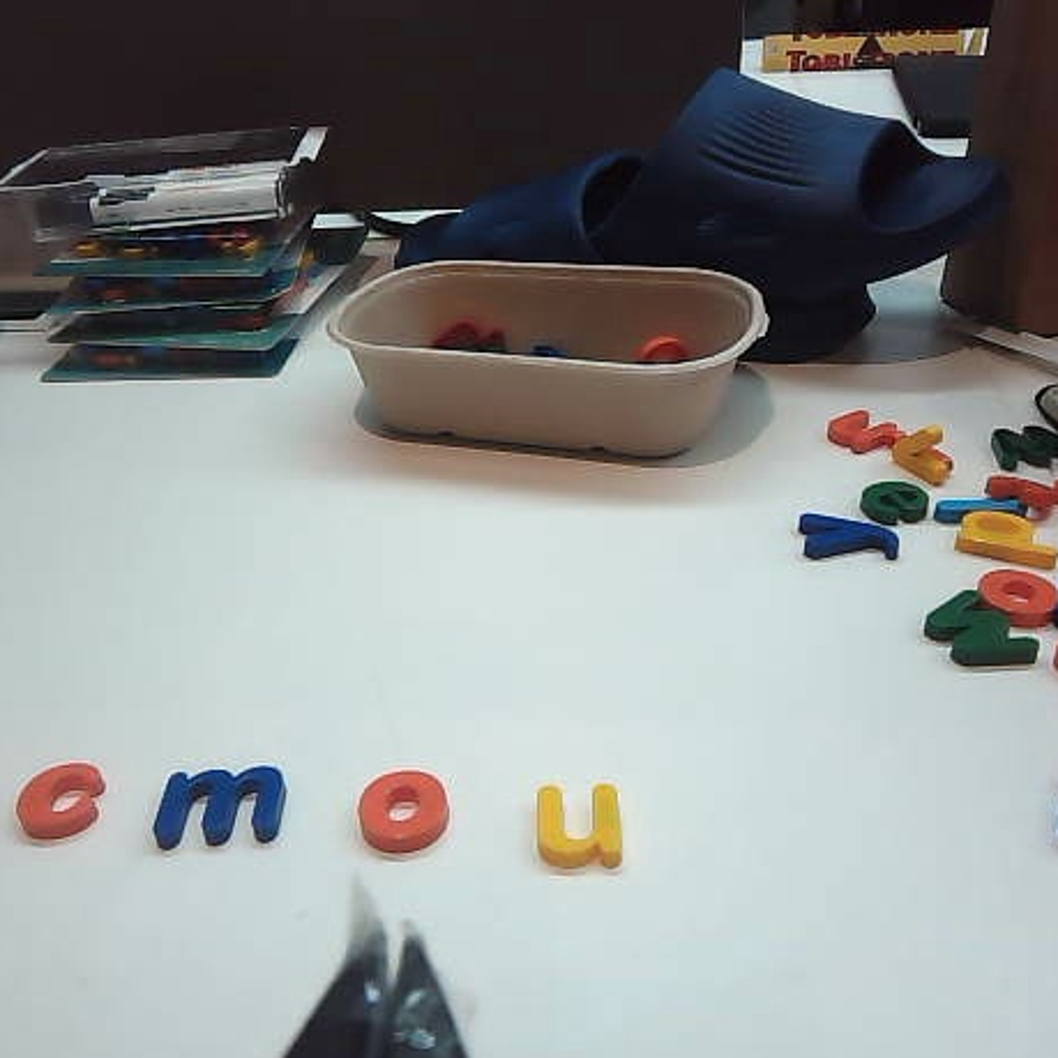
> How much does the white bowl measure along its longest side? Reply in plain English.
The object referred to as the white bowl is roughly 158 mm long.
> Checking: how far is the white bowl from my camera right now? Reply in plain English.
From where the picture was taken, the white bowl is about 421 mm away.
